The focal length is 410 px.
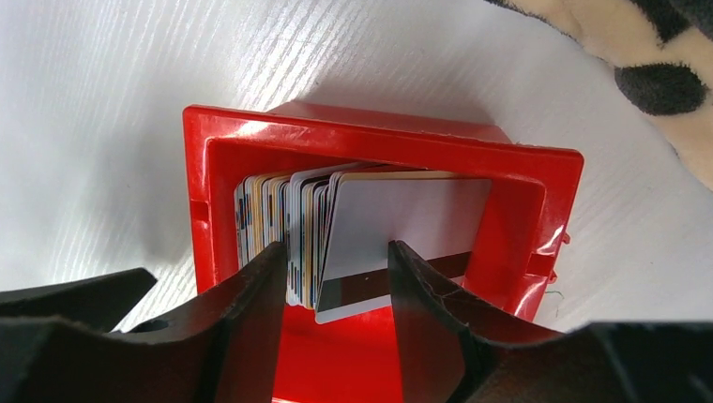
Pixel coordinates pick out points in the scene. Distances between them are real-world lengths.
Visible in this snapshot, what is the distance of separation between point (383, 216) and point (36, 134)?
21.5 centimetres

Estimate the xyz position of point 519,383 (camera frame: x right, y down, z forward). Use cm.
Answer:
(1.8, 2.1, 4.7)

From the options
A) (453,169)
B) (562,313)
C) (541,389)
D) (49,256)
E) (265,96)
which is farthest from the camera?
(49,256)

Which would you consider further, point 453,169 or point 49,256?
point 49,256

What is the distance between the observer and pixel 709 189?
0.17m

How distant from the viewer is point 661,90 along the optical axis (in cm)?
14.7

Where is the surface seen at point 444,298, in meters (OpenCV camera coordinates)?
(0.019, 0.022, 0.091)

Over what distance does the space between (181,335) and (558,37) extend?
17.6cm

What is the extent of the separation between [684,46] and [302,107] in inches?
5.37

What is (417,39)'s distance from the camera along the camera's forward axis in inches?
6.95

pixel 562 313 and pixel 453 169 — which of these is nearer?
pixel 453 169

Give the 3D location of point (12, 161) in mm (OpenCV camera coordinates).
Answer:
(-209, -24, 236)

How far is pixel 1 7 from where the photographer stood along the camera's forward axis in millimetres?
199

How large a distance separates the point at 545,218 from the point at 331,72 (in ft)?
0.38

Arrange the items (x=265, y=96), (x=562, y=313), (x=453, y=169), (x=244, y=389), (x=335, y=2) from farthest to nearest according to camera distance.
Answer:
(x=562, y=313) → (x=265, y=96) → (x=335, y=2) → (x=453, y=169) → (x=244, y=389)

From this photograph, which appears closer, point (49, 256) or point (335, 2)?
point (335, 2)

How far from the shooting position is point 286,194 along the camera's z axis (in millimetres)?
143

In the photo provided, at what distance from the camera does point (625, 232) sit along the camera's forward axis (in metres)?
0.20

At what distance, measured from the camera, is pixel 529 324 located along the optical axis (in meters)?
0.07

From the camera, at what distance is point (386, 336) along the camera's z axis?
241 mm

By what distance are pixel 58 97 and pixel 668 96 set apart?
28.2 centimetres

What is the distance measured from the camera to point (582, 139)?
0.598ft
